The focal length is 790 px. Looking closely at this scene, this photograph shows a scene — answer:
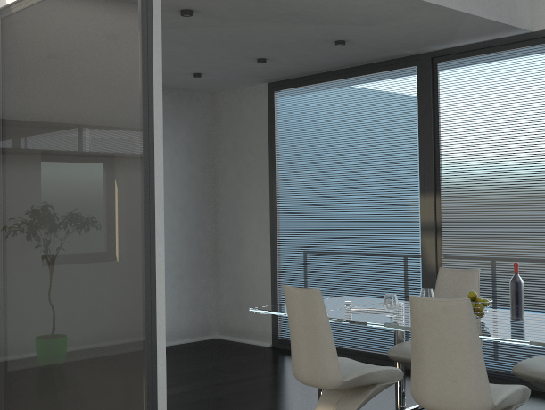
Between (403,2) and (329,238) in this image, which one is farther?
(329,238)

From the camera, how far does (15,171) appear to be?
10.9 ft

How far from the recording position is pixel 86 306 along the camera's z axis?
3519 mm

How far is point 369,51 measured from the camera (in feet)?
21.6

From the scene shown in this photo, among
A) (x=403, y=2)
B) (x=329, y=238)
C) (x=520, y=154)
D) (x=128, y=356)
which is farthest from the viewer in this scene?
(x=329, y=238)

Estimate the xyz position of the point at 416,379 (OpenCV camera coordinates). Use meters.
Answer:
(0.70, 0.85, 3.88)

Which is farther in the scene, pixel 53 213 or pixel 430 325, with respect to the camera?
pixel 430 325

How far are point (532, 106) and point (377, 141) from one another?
60.3 inches

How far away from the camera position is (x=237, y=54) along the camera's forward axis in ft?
21.8

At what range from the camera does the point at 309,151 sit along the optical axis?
25.3 ft

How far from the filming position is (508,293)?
6.12m

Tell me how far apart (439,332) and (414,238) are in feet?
10.0

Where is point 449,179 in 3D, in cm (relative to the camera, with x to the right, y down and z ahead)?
(146, -21, 650)

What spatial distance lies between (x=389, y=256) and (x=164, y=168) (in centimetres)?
269

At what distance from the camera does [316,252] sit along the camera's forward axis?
7620mm

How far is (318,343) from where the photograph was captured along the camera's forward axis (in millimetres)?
4341

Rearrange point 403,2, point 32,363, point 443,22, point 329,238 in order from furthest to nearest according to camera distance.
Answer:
point 329,238 → point 443,22 → point 403,2 → point 32,363

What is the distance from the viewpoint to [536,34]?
5.89 metres

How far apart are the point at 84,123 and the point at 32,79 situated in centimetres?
30

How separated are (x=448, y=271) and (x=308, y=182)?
2462 millimetres

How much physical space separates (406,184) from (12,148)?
4.17m

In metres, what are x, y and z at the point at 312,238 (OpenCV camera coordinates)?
(0.39, 0.32, 7.67)

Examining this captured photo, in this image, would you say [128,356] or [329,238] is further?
[329,238]
